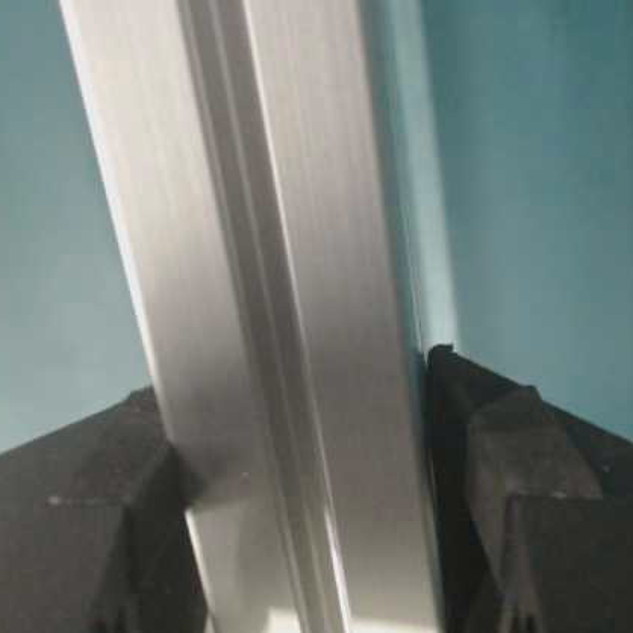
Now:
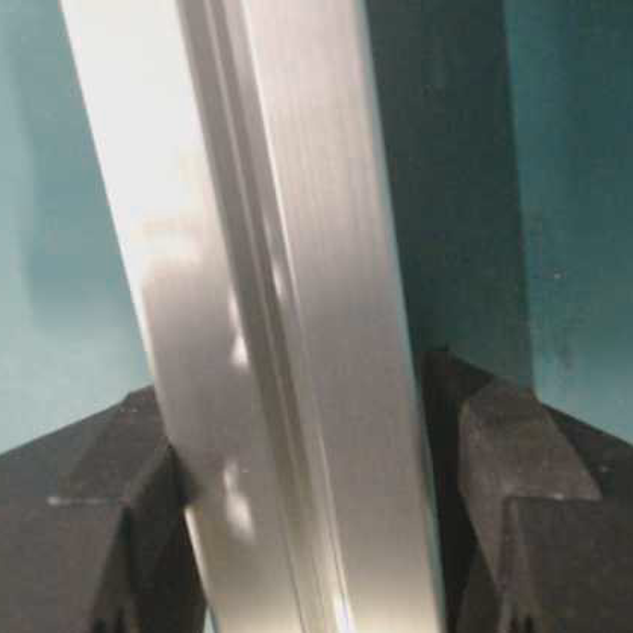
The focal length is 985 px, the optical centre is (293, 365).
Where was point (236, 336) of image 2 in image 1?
moved
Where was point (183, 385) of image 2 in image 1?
moved
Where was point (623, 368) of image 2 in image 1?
[598, 35]
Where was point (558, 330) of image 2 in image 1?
[569, 17]
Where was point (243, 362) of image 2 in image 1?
moved
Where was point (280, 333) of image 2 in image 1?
moved
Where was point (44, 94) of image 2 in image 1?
out of view
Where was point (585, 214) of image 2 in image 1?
out of view
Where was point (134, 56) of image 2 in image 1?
out of view
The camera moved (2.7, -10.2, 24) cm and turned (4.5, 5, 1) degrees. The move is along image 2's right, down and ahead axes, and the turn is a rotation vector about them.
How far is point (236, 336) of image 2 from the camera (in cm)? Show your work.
Match in image 1: it moved, so can't triangulate
Depth ≈ 10.9 cm
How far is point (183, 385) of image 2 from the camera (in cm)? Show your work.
Match in image 1: it moved, so can't triangulate
Depth ≈ 11.1 cm
